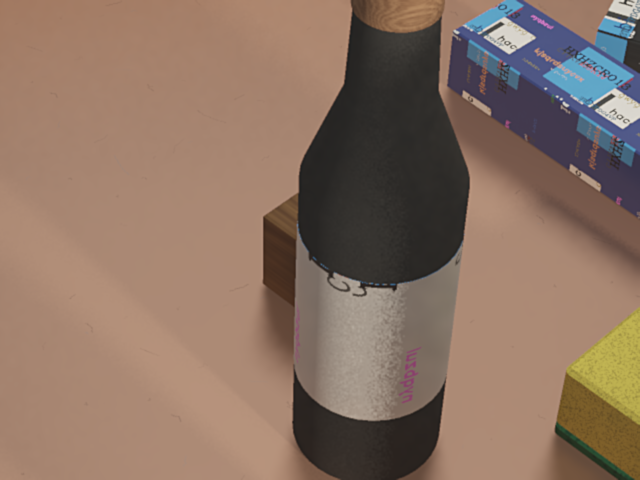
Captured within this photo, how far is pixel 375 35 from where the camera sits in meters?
0.544

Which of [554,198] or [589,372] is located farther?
[554,198]

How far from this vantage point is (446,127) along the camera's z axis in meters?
0.581

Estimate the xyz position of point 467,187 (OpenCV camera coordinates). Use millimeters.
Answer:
(51, -18, 599)

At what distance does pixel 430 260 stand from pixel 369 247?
24 millimetres

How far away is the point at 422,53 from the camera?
549mm

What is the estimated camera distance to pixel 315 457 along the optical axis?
2.240 feet

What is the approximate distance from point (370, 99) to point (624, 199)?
0.262 m

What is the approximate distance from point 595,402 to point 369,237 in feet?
0.459

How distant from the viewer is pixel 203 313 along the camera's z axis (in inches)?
29.23

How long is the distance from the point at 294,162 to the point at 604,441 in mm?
215

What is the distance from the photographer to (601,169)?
79.3cm

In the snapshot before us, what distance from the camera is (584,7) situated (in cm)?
90.1

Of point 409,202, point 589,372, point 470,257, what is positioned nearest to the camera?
point 409,202

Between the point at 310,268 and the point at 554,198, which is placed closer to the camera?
the point at 310,268

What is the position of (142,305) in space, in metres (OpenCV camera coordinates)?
(-0.076, 0.028, 0.745)

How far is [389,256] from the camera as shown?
0.590 metres

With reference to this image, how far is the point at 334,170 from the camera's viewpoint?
58.1 cm

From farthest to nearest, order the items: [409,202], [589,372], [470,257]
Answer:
1. [470,257]
2. [589,372]
3. [409,202]

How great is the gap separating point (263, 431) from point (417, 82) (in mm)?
199

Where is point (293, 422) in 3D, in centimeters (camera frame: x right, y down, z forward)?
(-1.1, 7.3, 69.3)

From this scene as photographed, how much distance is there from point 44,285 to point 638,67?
31.2cm

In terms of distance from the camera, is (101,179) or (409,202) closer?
(409,202)
